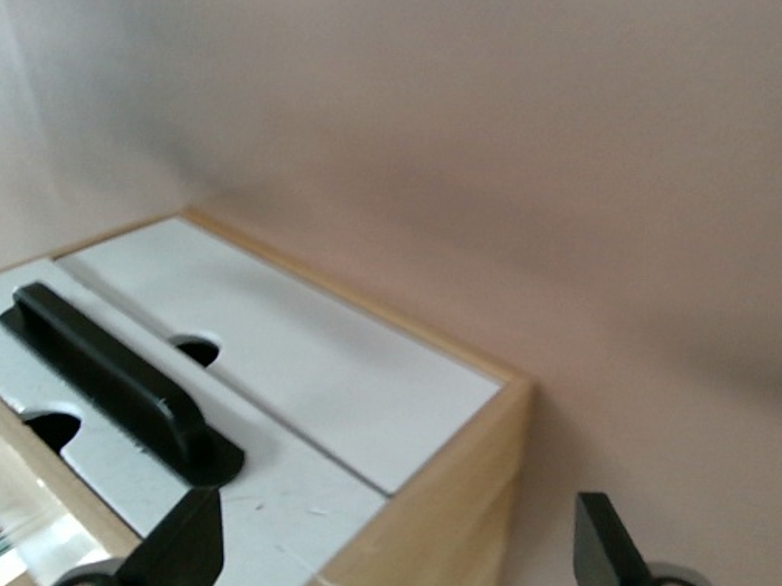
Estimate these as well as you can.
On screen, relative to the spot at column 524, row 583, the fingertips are higher.
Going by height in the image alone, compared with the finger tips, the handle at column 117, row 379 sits higher.
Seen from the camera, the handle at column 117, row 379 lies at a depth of 291mm.
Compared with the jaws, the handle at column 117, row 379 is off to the left.
